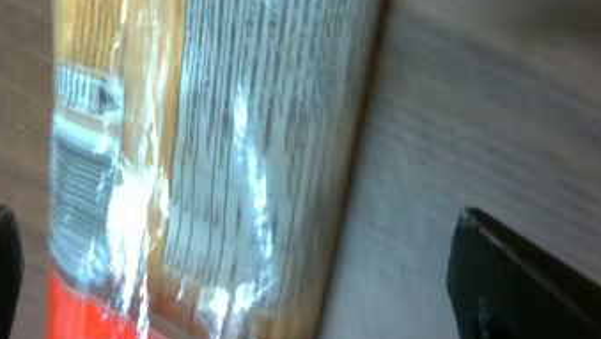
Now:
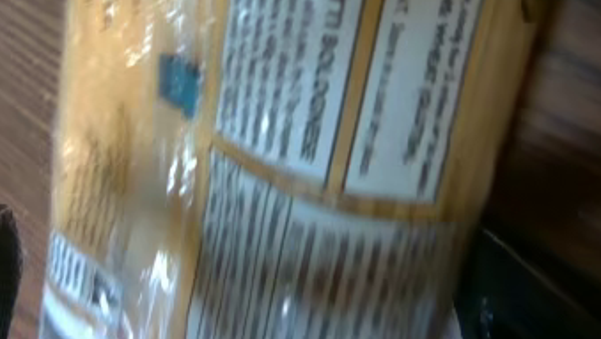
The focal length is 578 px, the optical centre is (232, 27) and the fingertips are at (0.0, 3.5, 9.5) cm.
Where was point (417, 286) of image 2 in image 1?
[337, 25]
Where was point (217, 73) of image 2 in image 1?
out of view
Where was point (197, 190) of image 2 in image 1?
out of view
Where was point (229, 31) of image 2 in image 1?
out of view
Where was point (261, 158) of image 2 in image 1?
out of view
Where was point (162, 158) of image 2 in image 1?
out of view
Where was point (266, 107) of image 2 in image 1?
out of view
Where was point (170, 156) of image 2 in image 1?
out of view
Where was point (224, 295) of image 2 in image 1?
[202, 56]
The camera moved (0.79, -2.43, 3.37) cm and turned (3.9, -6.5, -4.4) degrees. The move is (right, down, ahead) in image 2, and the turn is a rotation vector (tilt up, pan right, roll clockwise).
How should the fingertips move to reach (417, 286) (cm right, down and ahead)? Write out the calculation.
In image 1: (337, 25)
Lens distortion: small
Without the rotation = (337, 25) rotated by (-3.9, 6.5, 4.4) degrees = (405, 76)
Parallax in y = 76 - 286 = -210 px
Pixels from centre = 76 - 27 = 49 px
Depth = (focal length * move down - pixels from centre * move ahead) / parallax = (578 * (-2.43) - 49 * 3.37) / (-210) = (-1404.54 - 165.13) / (-210) = -1569.67 / (-210) = 7.5 cm
Right of the camera = (x - centre x) * depth / focal length = (417 - 232) * 7.5 / 578 = 2.4 cm
Down from the camera = (y - centre y) * depth / focal length = (286 - 27) * 7.5 / 578 = 3.4 cm
Offset = (right, down, depth) - fingertips = (2.4, 3.4, 7.5) - (0.0, 3.5, 9.5) = (2.4, -0.1, -2.0) cm
Between the fingers? maybe
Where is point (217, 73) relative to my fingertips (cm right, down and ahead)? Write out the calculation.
In image 1: out of view, so can't triangulate
Depth: about 8.0 cm
Right of the camera = (x - centre x) * depth / focal length = (217 - 232) * 8.0 / 578 = -0.2 cm
Down from the camera = (y - centre y) * depth / focal length = (73 - 27) * 8.0 / 578 = 0.6 cm
Offset = (right, down, depth) - fingertips = (-0.2, 0.6, 8.0) - (0.0, 3.5, 9.5) = (-0.2, -2.9, -1.5) cm
Between the fingers? no
